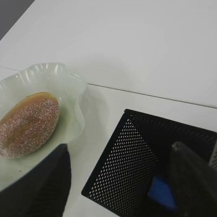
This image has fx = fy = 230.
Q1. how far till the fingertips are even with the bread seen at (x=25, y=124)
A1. About 16.6 centimetres.

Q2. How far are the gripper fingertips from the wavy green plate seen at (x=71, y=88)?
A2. The gap is 23.9 centimetres.

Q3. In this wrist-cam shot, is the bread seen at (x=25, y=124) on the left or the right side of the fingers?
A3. Going by the photo, left.

